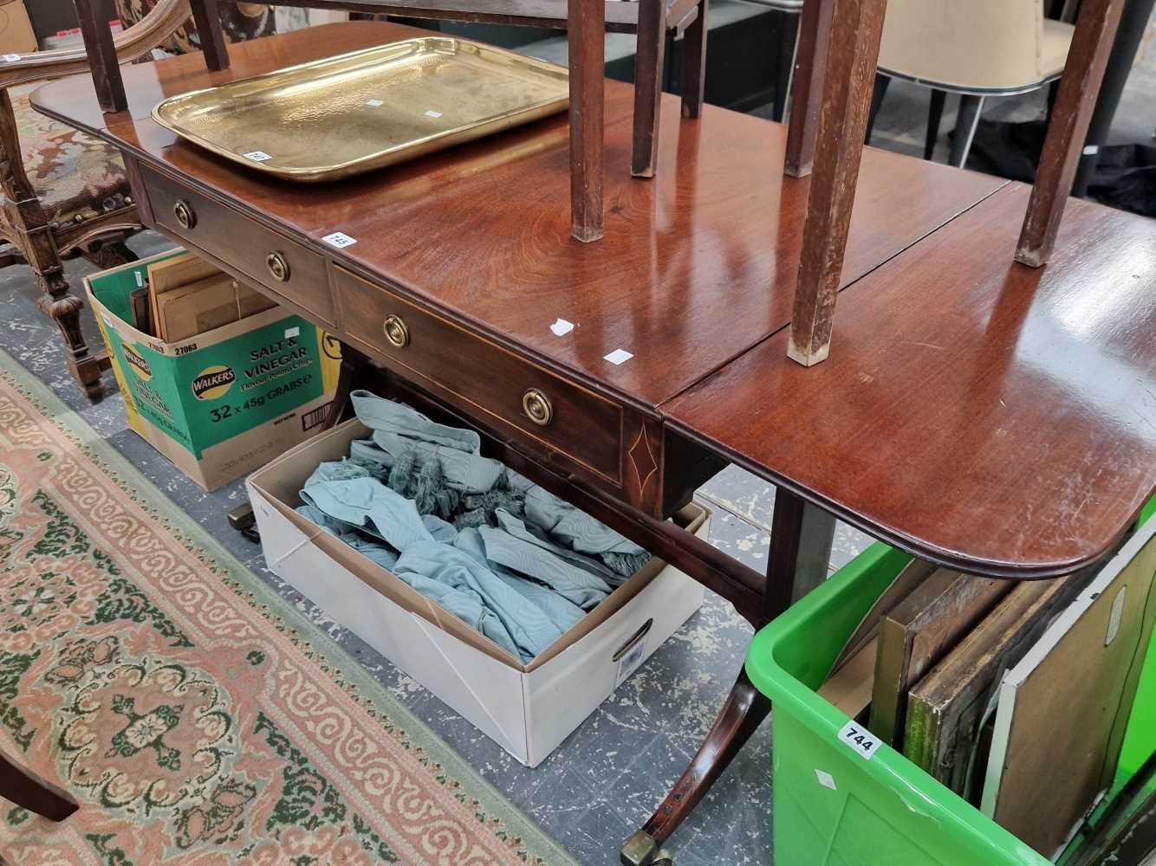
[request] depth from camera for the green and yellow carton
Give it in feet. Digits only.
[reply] 7
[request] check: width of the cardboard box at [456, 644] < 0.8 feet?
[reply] No
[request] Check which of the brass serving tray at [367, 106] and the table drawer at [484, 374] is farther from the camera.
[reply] brass serving tray
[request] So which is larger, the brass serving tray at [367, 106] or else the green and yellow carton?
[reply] brass serving tray
